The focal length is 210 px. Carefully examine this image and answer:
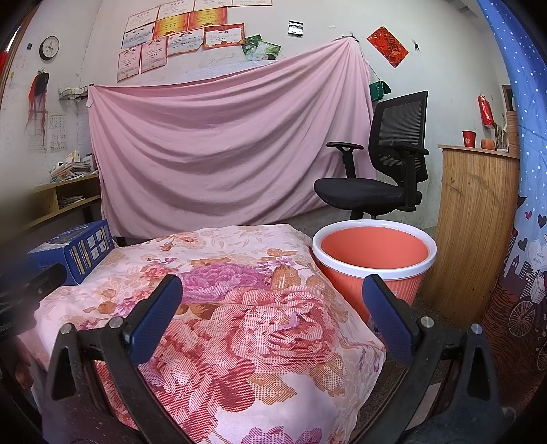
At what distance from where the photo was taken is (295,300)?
0.23 metres

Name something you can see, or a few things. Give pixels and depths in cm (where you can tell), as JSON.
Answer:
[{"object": "box", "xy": [76, 251]}, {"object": "black office chair", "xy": [364, 192], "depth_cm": 74.5}, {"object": "wooden cabinet", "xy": [478, 225]}]

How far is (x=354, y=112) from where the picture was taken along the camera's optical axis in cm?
112.7

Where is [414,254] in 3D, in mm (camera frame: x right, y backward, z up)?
(334, -398, -85)

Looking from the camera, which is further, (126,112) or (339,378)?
(126,112)

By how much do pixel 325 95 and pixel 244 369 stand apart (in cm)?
136.1

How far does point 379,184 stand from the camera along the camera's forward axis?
2.992ft

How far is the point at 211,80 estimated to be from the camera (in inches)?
39.63

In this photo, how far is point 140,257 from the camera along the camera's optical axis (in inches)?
13.58

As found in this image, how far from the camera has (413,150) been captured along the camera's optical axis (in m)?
0.61

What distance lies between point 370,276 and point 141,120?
1388mm

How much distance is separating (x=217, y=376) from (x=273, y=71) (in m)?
1.37

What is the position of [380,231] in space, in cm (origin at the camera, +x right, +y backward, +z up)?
(29.0, -49.8, -3.3)

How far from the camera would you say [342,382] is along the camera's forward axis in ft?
0.40

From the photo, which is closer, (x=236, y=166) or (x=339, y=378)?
(x=339, y=378)

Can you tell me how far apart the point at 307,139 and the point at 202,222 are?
0.79 metres

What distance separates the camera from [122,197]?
1.07 metres
